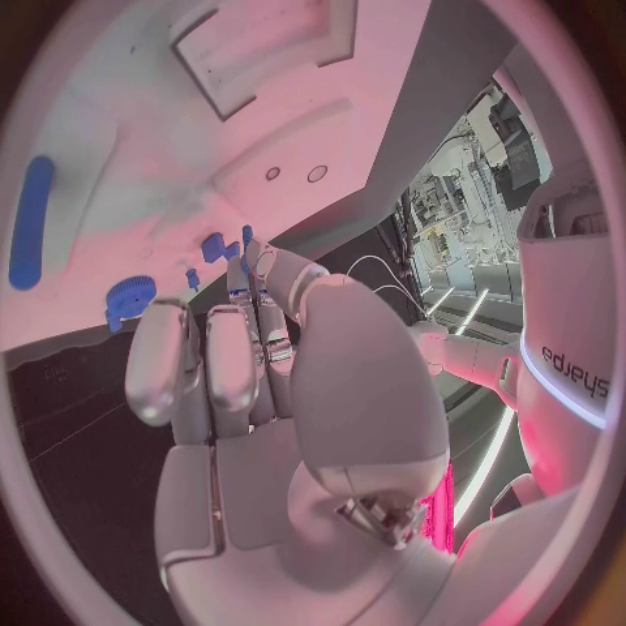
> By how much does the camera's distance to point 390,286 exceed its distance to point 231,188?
55.0 cm, approximately.
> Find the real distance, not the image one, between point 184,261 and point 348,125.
It's about 20.7 cm.
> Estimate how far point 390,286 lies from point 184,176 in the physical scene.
Estimated: 72.2 cm.
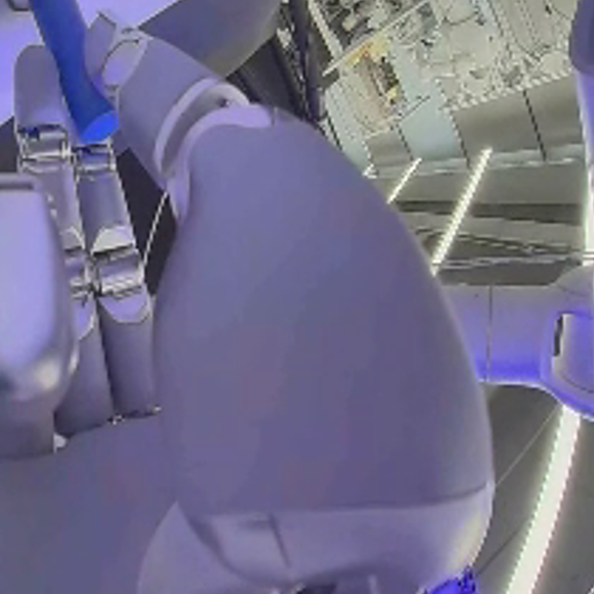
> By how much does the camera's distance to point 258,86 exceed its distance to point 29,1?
55.9 cm, approximately.
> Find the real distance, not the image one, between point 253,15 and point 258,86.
It's about 28.3 cm.
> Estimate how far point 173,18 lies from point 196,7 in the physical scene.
Estimated: 2.4 cm.
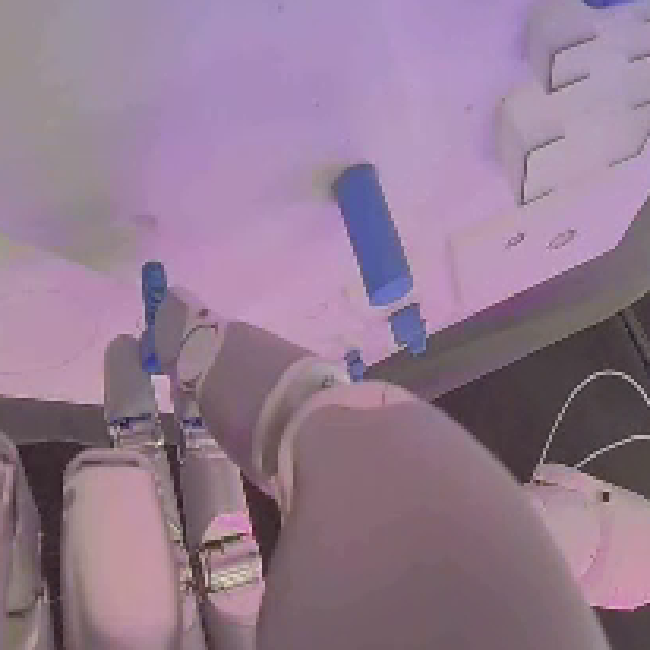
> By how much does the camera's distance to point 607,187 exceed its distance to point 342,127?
10.1 cm, approximately.
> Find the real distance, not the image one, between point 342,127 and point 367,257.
It's about 4.0 cm.
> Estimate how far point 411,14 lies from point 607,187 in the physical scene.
Estimated: 20.6 cm.
